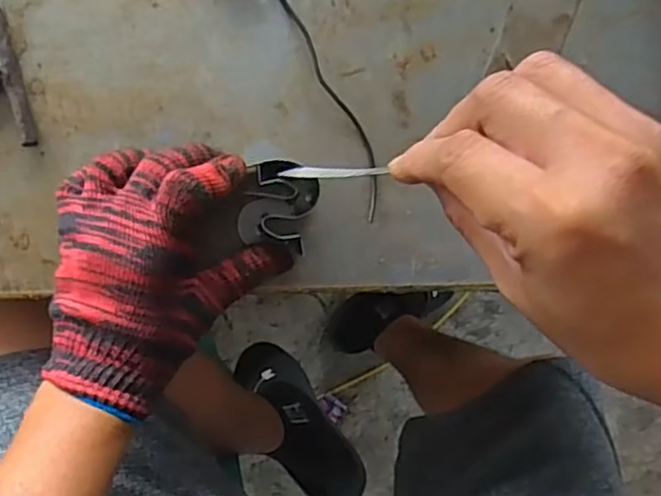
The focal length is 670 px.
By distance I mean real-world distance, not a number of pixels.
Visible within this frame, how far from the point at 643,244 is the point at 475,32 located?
0.774ft

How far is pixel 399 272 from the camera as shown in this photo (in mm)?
425

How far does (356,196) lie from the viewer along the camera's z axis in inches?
16.36

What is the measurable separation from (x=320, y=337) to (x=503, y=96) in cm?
97.5

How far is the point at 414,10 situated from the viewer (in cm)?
41.6

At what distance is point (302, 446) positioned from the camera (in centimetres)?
86.4

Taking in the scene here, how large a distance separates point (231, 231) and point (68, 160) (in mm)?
103

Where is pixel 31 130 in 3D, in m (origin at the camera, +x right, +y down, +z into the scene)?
(-0.169, -0.066, 0.371)

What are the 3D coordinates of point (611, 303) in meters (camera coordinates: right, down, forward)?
(0.092, 0.019, 0.233)

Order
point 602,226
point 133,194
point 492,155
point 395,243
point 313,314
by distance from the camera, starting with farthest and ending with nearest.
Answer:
point 313,314
point 395,243
point 133,194
point 492,155
point 602,226

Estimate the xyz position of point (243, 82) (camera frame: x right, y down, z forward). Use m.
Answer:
(-0.052, -0.095, 0.399)

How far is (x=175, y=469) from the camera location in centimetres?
44.2

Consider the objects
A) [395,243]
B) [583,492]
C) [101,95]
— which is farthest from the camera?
[583,492]

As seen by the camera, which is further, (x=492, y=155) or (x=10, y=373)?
(x=10, y=373)

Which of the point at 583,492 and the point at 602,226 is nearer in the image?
the point at 602,226

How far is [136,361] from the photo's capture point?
1.128 feet

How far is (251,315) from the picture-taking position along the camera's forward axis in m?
1.17

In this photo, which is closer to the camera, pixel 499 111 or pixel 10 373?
pixel 499 111

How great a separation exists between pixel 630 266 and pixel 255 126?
237mm

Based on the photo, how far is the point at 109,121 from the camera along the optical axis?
0.39 metres

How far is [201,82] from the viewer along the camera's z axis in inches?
15.54

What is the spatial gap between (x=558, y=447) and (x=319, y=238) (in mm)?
325

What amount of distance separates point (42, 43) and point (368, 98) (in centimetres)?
19.0
